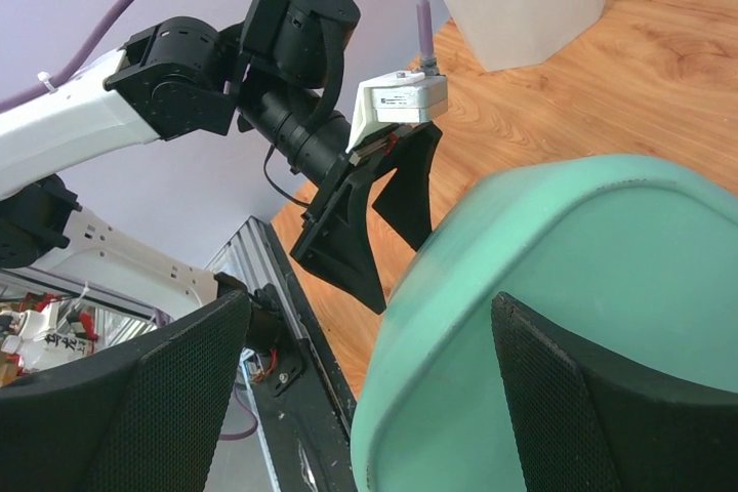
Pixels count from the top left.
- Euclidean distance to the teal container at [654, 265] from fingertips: 9.0 cm
